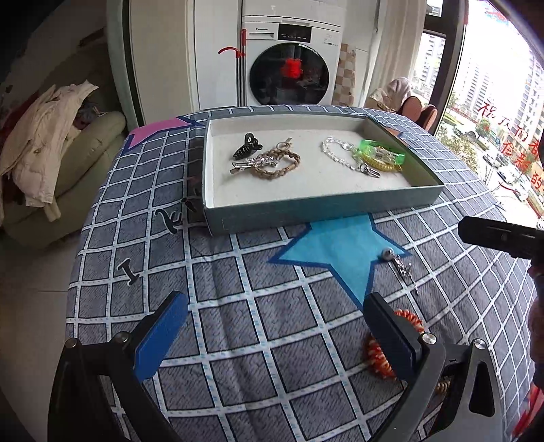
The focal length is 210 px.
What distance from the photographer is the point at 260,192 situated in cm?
21.6

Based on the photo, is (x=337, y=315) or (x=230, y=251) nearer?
(x=337, y=315)

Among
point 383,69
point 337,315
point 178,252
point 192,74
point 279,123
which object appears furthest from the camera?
point 383,69

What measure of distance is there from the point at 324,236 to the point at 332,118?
25.1 cm

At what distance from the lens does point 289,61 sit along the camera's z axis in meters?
0.91

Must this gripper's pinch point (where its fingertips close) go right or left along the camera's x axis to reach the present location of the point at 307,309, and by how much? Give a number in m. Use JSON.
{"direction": "right", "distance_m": 0.025}

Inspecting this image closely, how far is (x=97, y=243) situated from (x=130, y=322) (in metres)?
0.11

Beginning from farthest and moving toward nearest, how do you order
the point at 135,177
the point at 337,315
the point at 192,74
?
the point at 192,74 > the point at 135,177 > the point at 337,315

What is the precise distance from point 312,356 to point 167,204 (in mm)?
202

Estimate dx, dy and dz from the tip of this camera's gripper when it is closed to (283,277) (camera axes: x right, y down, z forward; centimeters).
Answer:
(0.7, 0.0, 3.0)

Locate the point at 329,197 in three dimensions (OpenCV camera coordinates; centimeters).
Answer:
(4.7, -3.0, 17.2)

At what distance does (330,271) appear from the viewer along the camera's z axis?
166mm

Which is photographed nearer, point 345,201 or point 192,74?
point 345,201

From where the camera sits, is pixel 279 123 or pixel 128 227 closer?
pixel 128 227

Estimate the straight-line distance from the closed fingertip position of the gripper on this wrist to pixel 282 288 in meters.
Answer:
0.03

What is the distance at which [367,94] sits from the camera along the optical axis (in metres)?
1.02

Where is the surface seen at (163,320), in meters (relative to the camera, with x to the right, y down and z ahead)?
(-0.050, 0.039, 0.079)

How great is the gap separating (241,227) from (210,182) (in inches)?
2.82

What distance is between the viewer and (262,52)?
2.779 ft

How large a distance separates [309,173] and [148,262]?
0.20 m

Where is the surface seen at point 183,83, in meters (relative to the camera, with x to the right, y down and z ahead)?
(-0.407, -0.668, 0.700)

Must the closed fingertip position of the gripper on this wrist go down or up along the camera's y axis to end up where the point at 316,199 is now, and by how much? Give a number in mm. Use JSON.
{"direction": "up", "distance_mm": 62}

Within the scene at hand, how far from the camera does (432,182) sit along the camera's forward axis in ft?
0.74

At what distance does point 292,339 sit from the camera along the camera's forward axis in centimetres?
13.1

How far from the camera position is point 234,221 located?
170 mm

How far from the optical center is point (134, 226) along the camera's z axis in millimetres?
187

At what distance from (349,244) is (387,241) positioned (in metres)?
0.04
